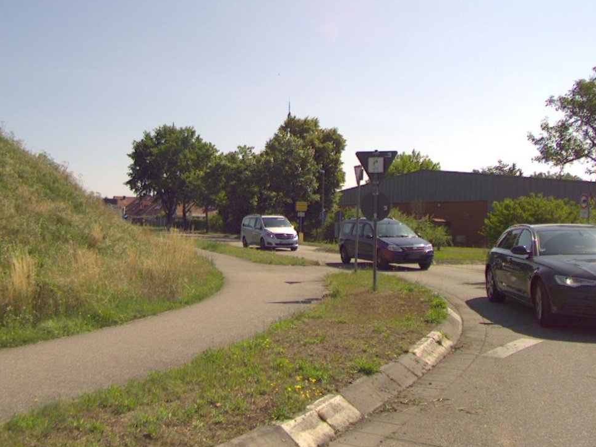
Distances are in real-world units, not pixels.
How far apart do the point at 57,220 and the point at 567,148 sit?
557 inches

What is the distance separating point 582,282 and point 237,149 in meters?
66.9

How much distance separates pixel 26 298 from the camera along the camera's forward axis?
314 inches

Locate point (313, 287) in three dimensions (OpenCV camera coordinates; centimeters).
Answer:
(29, 137, 1394)

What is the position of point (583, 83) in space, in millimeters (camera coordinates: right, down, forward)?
(7530, -3637, 18102)

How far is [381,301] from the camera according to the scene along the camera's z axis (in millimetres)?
11171

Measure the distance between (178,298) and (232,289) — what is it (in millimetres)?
2481

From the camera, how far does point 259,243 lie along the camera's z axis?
33728mm

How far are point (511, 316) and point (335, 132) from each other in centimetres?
4994

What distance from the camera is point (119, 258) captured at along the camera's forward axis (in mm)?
13055

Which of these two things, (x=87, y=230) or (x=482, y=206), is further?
(x=482, y=206)

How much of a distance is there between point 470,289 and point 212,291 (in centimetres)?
576

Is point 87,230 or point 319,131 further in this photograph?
point 319,131

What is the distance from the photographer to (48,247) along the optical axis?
37.5 ft

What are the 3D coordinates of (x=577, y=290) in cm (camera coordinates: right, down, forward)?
(369, 87, 913)

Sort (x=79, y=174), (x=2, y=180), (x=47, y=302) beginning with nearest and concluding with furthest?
(x=47, y=302) < (x=2, y=180) < (x=79, y=174)

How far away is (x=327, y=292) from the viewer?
42.1ft

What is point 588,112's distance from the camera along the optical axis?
17.8 meters

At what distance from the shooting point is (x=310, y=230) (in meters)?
58.3

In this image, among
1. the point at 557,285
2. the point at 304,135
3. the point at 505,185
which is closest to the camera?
the point at 557,285

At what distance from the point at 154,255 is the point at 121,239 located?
159cm

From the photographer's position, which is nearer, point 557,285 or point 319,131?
point 557,285

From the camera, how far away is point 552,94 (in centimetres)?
1934
